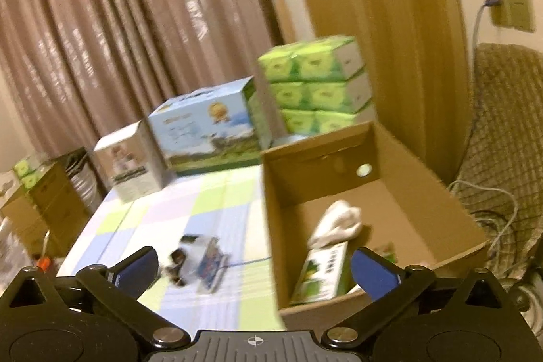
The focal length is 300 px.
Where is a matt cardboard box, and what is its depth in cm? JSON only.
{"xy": [204, 130], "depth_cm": 73.3}
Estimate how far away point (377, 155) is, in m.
0.52
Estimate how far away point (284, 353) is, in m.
0.05
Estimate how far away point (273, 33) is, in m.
1.43
